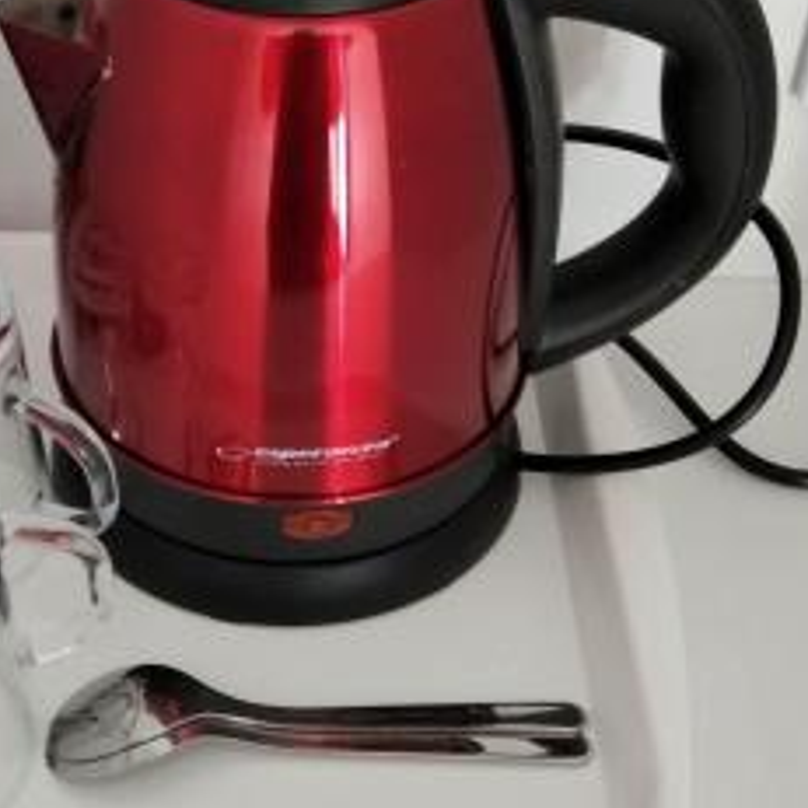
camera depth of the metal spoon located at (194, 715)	0.547 m
